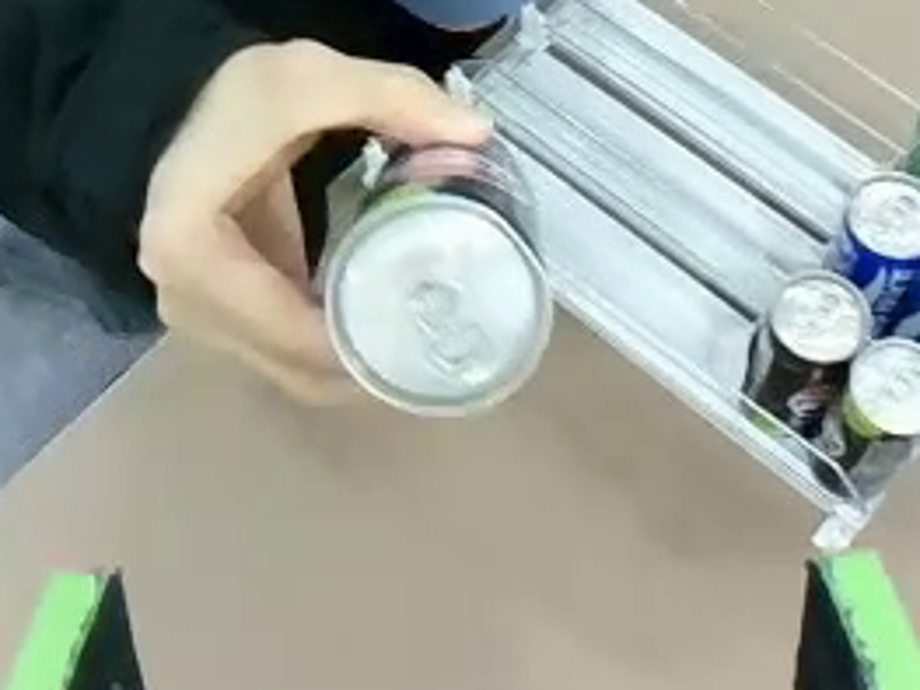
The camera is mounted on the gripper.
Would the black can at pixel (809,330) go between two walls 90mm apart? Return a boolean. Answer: true
